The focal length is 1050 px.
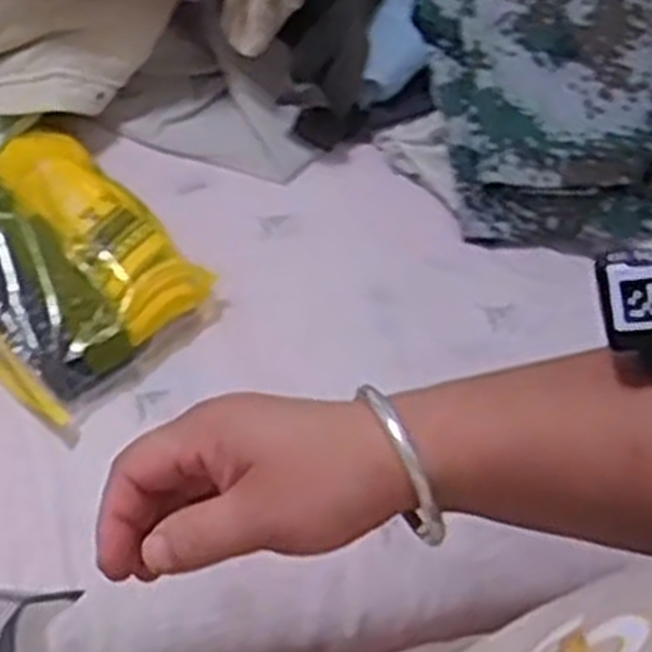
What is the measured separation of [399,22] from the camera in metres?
1.019

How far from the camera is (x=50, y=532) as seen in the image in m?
0.829

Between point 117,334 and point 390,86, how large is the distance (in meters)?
0.371

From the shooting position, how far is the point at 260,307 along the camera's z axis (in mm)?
954

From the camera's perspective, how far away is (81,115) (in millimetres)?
978

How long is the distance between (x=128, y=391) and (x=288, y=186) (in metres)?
0.262

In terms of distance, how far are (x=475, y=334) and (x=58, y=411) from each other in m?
0.375

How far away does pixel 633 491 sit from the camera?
1.352 feet

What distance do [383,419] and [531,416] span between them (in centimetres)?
5.3

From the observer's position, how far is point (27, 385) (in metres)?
0.848

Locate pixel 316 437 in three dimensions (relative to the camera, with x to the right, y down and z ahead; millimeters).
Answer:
(-5, 41, 414)

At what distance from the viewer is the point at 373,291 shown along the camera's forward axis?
0.990 metres

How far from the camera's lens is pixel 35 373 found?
2.765ft

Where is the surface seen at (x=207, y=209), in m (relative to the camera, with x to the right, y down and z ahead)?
(-0.111, -0.109, 0.988)

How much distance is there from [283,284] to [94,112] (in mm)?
242

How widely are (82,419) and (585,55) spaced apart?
1.889ft

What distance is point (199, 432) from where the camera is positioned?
0.415m

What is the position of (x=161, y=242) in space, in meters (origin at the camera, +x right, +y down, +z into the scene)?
(-0.141, -0.071, 0.900)
